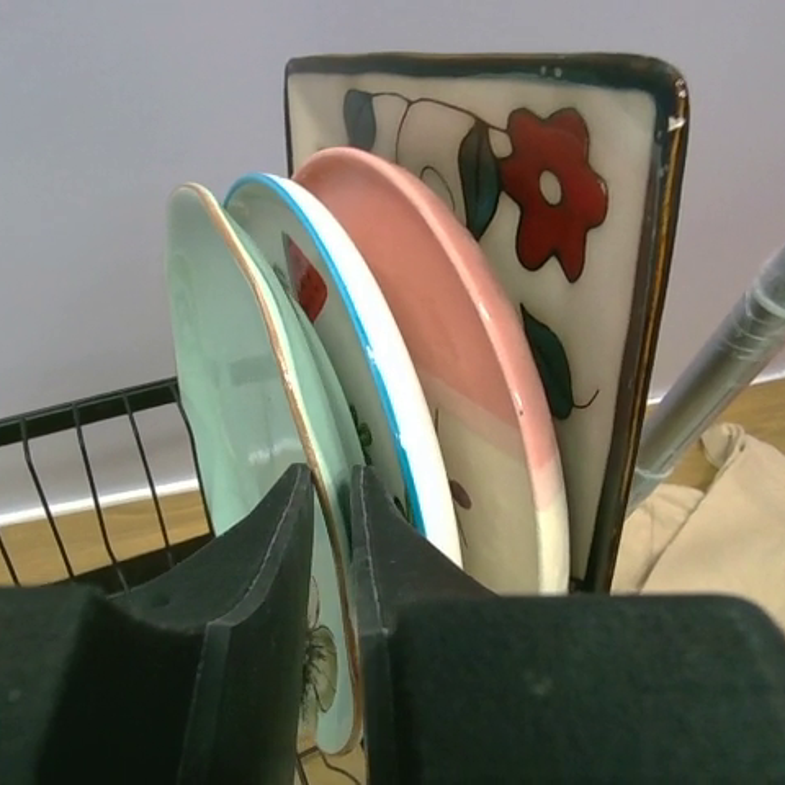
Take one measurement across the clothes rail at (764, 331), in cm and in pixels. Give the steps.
Real size ≈ 1.9 cm
Edge pixels: (735, 308), (780, 345)
Size in pixels = √((780 - 735)² + (345 - 308)²) = 58 px
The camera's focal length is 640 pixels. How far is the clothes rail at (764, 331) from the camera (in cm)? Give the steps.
Depth = focal length · real size / size in pixels = 640 · 1.9 / 58 = 21.0 cm
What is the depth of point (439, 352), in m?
0.161
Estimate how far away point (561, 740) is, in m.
0.029
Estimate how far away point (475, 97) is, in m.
0.156
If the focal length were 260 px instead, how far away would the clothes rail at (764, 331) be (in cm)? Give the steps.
Depth = focal length · real size / size in pixels = 260 · 1.9 / 58 = 8.5 cm
